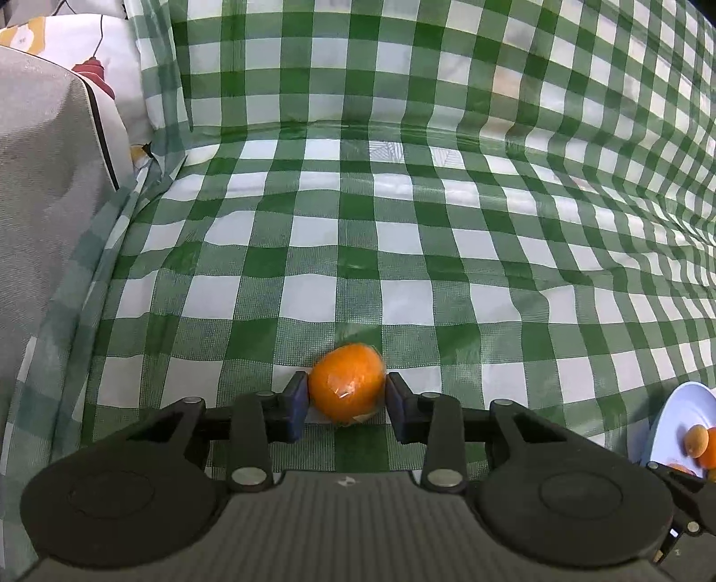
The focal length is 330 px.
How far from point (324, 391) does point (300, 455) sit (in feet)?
0.133

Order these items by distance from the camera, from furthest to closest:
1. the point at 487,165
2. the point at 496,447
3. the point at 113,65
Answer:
the point at 487,165 > the point at 113,65 > the point at 496,447

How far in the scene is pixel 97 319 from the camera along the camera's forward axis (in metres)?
0.166

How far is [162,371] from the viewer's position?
0.514ft

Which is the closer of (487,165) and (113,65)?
(113,65)

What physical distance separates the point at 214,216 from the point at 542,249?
26.4cm

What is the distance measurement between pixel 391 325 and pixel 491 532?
151mm

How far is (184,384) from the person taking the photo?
15.5 cm

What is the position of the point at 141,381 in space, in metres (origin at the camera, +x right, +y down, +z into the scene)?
(-0.113, 0.046, 0.152)

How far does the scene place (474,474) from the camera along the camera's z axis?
5.79 inches

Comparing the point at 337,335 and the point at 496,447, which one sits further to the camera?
the point at 337,335

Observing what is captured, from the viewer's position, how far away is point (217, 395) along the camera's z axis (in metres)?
0.155

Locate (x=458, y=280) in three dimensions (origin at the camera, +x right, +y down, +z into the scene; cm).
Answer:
(7.3, -1.2, 21.4)

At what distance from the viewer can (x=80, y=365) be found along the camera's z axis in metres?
0.147

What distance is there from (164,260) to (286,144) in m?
0.167

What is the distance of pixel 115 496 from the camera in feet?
0.142

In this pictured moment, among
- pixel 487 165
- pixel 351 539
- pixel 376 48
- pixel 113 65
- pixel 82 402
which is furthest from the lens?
pixel 487 165

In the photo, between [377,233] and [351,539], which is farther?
[377,233]

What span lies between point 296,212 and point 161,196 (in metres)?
0.122

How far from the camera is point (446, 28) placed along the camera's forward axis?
22.1 centimetres

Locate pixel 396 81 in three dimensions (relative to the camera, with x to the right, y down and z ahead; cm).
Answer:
(4.5, -20.4, 26.3)

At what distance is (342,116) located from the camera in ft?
0.942

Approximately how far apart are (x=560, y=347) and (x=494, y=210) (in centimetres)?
12.9
